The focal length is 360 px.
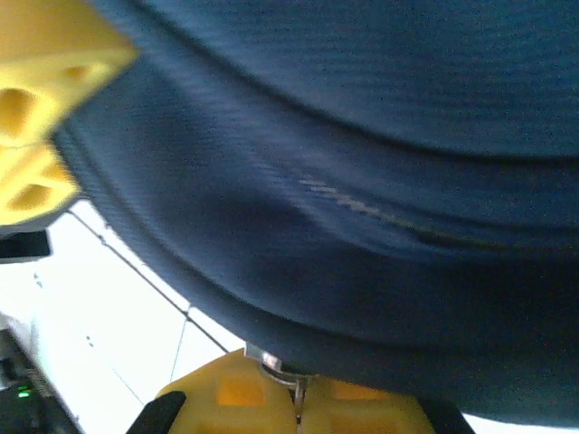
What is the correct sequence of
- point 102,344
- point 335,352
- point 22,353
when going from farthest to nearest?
point 22,353 → point 102,344 → point 335,352

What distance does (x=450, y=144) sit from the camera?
6.7cm

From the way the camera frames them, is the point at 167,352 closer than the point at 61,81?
No

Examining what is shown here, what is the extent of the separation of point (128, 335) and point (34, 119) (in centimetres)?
23.2

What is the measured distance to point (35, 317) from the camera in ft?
1.19

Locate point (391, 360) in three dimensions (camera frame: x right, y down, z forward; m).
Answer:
(0.018, 0.025, 0.064)

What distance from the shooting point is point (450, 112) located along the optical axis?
0.219ft

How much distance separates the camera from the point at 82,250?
0.938 feet

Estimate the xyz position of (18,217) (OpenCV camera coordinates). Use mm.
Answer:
(-71, -1, 92)

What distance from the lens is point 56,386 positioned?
359mm

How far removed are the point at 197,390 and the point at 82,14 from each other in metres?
0.07

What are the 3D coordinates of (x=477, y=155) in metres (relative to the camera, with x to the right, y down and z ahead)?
(0.035, -0.012, 0.067)

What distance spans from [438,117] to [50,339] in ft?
1.35

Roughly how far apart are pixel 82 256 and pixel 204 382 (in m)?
0.27

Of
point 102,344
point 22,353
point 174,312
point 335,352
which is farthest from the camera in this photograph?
point 22,353

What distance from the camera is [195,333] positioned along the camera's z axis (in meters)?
0.22

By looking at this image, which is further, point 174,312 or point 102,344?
point 102,344

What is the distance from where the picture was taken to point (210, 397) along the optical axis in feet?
0.20

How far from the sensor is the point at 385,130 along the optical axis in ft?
0.22

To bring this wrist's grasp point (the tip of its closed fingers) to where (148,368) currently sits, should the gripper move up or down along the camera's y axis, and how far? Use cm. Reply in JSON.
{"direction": "down", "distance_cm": 7.2}

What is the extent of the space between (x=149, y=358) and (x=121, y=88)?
22.9cm

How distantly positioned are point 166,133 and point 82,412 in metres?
0.37

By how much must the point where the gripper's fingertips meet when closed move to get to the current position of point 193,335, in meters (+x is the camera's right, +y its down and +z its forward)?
(-0.061, 0.037, 0.127)

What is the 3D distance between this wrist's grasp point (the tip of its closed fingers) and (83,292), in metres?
0.27

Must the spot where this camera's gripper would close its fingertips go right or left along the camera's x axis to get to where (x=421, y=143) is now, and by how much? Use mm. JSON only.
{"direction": "right", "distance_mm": 23}

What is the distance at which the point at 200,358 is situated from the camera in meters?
0.22

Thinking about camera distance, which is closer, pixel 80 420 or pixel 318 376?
pixel 318 376
